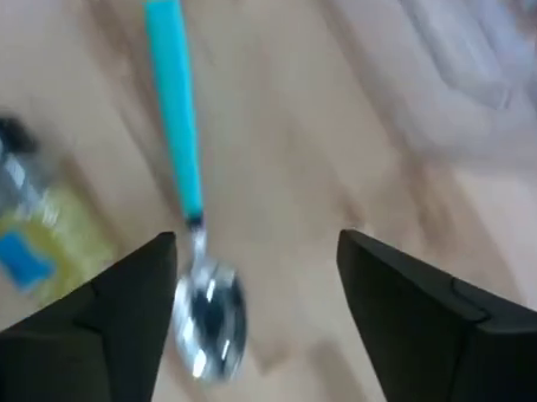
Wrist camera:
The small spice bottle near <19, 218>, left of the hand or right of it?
left
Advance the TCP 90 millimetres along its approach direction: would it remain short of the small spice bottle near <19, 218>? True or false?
False.
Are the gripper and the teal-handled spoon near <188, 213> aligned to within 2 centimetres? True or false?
False.
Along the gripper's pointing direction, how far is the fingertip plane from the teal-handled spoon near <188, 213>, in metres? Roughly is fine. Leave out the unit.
0.08
